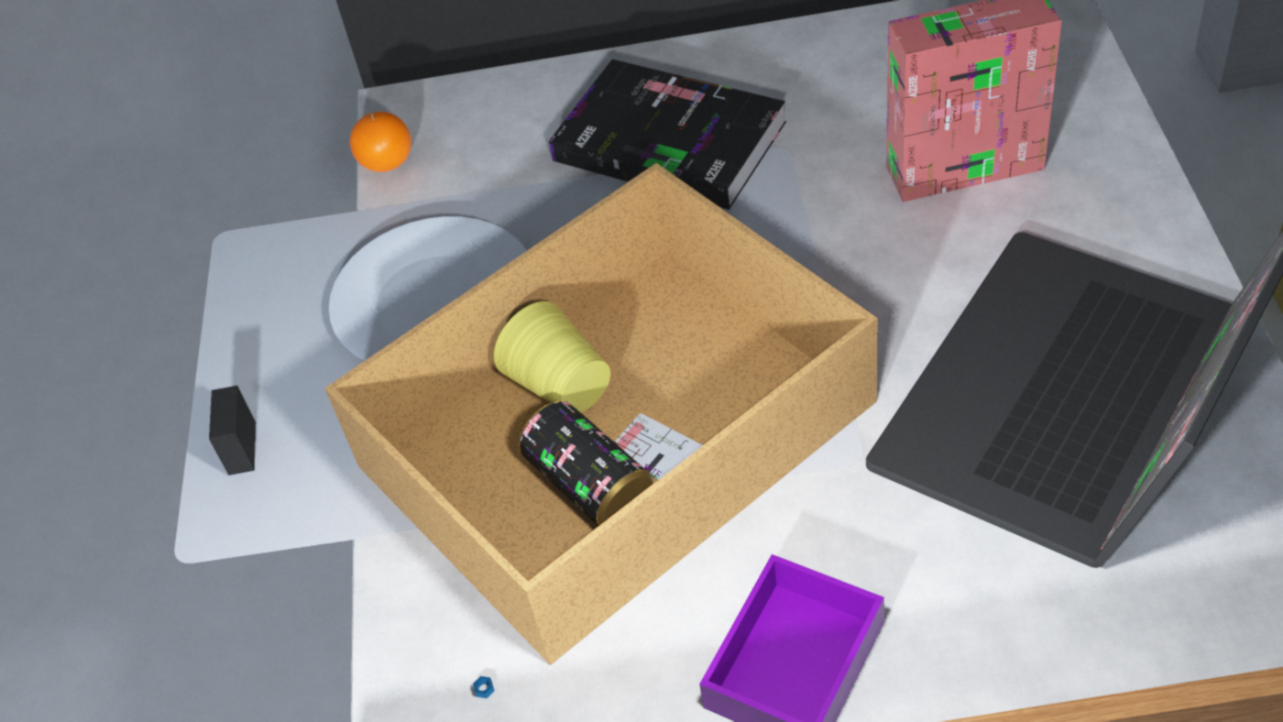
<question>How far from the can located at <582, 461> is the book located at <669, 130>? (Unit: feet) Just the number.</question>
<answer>1.6</answer>
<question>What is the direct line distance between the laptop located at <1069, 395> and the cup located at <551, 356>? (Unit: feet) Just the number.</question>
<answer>1.6</answer>
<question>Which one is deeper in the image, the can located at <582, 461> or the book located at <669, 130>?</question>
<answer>book</answer>
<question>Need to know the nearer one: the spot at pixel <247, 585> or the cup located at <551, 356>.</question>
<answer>cup located at <551, 356></answer>
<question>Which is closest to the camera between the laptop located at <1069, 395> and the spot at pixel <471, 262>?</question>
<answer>laptop located at <1069, 395></answer>
